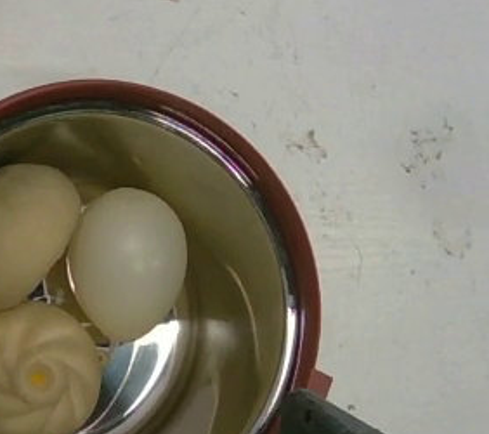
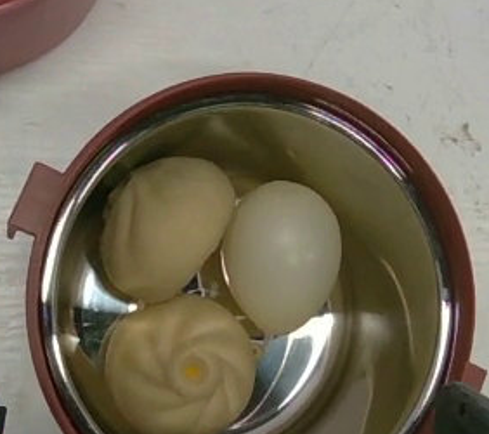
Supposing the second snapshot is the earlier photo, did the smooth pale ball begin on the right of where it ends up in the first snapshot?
Yes.
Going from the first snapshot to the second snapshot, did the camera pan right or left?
Left.
